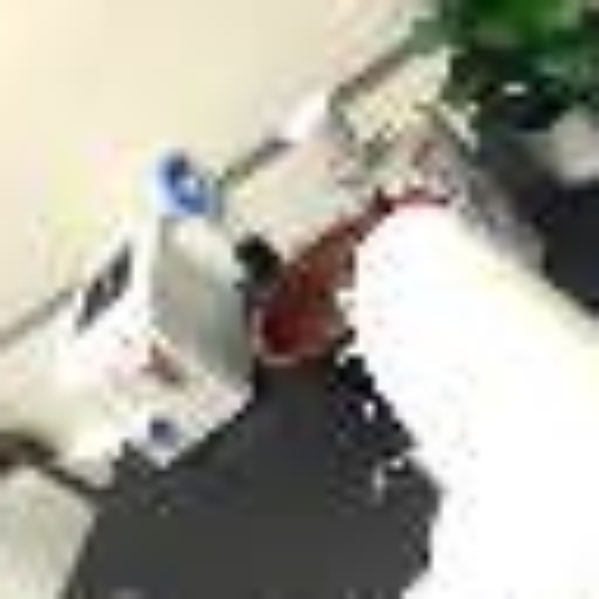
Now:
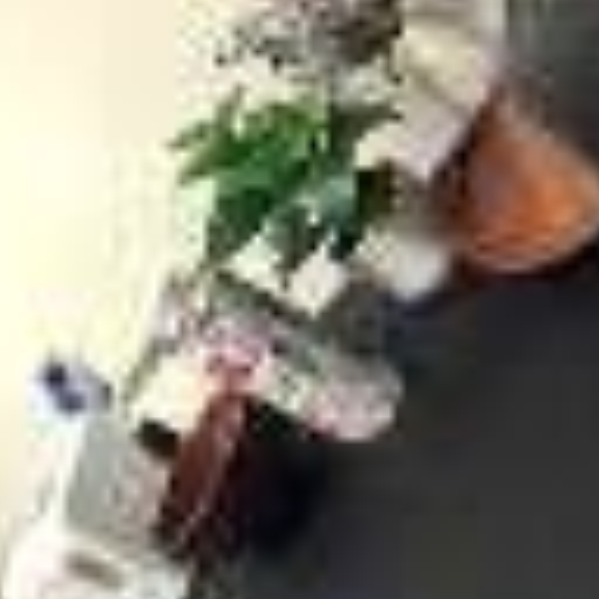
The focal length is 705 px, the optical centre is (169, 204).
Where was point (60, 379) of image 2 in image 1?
[181, 176]
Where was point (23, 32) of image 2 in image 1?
out of view
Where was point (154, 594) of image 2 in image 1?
[213, 401]
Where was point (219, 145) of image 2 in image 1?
out of view
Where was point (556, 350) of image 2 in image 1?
out of view
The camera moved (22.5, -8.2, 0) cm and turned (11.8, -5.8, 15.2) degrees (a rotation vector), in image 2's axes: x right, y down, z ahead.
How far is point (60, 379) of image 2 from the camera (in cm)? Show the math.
In image 1: (181, 176)
Lens distortion: small
With the camera's turn undone = (181, 176) rotated by (-11.8, 5.8, -15.2) degrees = (264, 309)
Shift in x = 264 - 60 = 204 px
Pixels from centre = 264 - 169 = 95 px
Depth = (focal length * move right - pixels from centre * move ahead) / shift = (705 * 22.5 - 95 * 0) / 204 = (15862.5 - 0) / 204 = 15862.5 / 204 = 77.8 cm
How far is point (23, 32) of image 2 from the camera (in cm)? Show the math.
In image 1: out of view, so can't triangulate
Depth ≈ 77.5 cm
